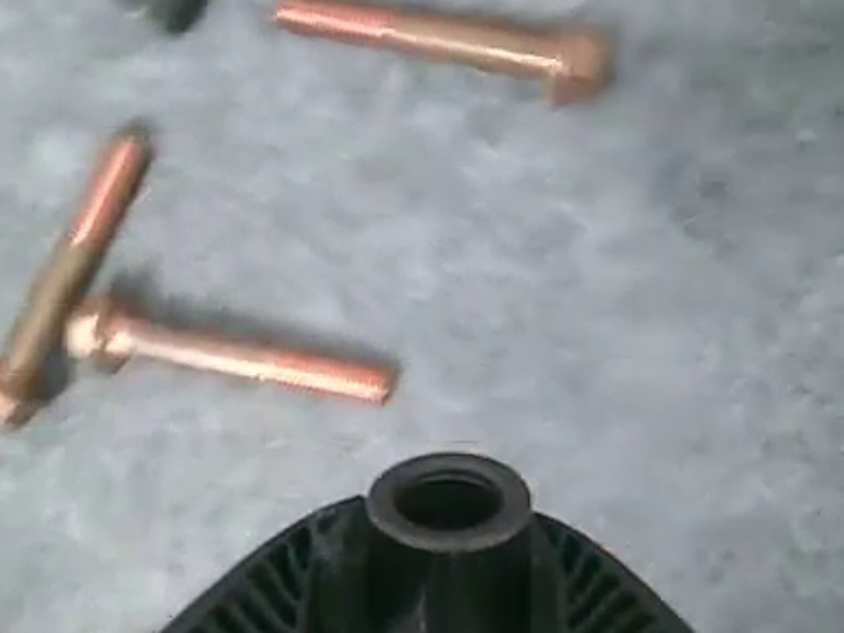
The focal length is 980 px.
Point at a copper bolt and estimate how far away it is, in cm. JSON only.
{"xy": [570, 57], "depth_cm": 20.7}
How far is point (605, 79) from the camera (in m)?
0.22
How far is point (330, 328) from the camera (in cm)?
23.7
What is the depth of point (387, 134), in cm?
22.9
